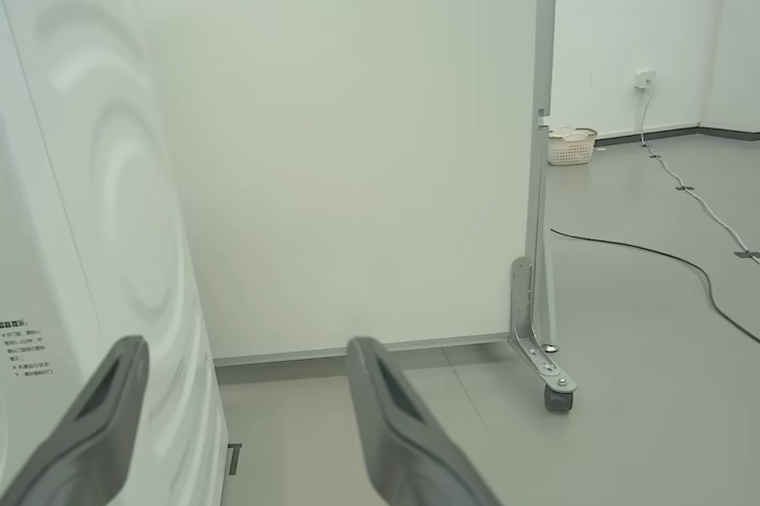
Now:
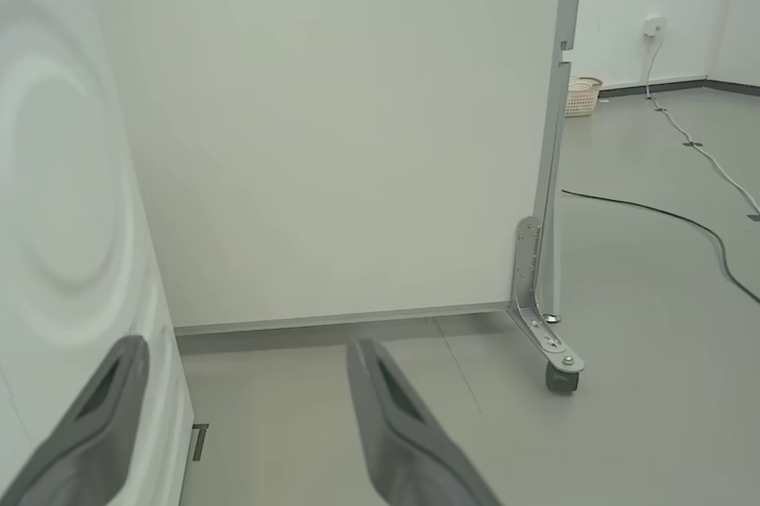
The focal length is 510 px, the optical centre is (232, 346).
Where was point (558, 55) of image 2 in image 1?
[537, 118]
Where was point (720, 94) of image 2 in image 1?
[711, 141]
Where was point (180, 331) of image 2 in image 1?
[219, 362]
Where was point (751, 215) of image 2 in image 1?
[737, 252]
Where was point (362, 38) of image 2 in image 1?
[370, 112]
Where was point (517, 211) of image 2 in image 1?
[511, 251]
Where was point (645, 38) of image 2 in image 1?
[636, 91]
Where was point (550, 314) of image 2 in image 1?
[548, 344]
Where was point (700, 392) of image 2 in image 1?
[685, 409]
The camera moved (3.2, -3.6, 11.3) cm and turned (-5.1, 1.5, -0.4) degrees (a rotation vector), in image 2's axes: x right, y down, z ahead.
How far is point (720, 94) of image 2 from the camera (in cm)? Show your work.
In image 1: (711, 141)
Lens distortion: too large to triangulate
Depth ≈ 246.7 cm
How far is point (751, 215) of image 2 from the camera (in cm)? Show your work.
In image 1: (737, 252)
Lens distortion: too large to triangulate
Depth ≈ 126.3 cm
